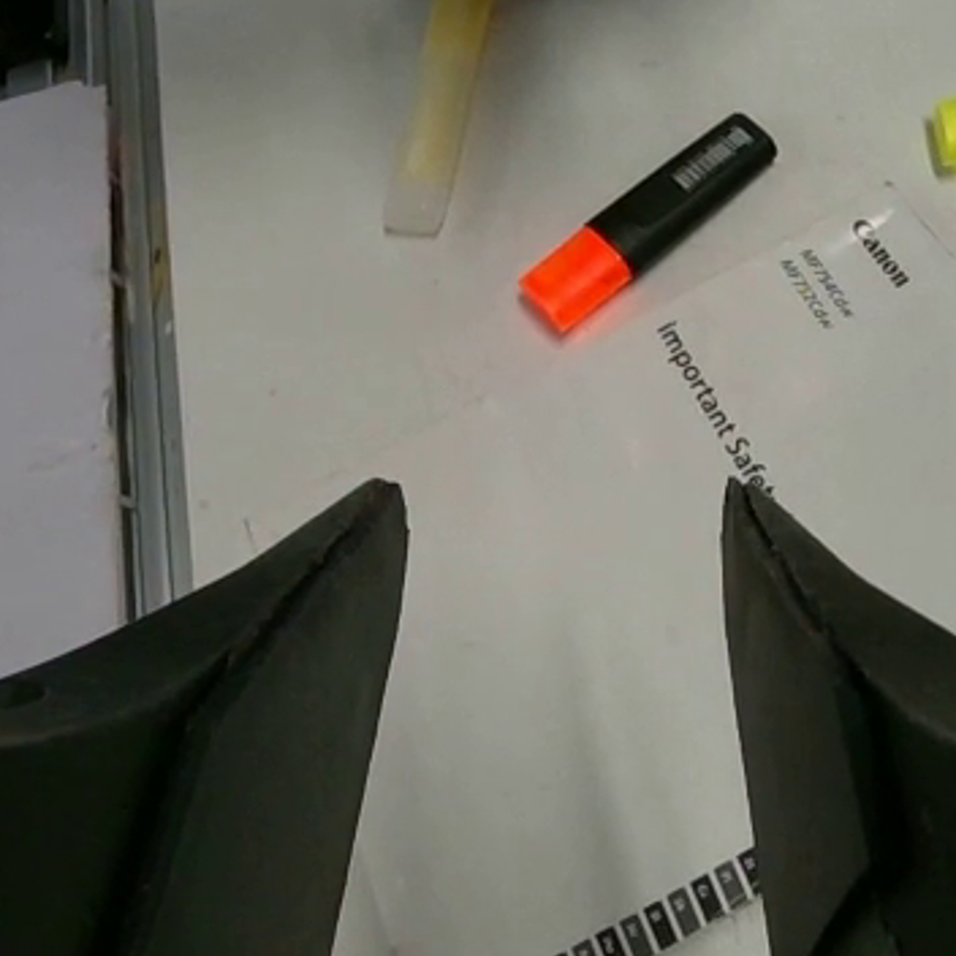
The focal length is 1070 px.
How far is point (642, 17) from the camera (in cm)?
42.8
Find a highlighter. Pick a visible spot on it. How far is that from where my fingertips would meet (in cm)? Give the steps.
Where the fingertips would meet: at (561, 509), depth: about 14.9 cm
Highlighter: at (704, 177), depth: about 38.2 cm
Forward = object depth - fingertip depth = 38.2 - 14.9 = 23.3 cm
Right of the fingertips: about 4.1 cm
Down from the fingertips: about -9.3 cm
Total distance = sqrt(forward^2 + right^2 + down^2) = sqrt(23.3^2 + 4.1^2 + (-9.3)^2) = 25.4 cm
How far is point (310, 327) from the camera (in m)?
0.40
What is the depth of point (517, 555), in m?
0.35
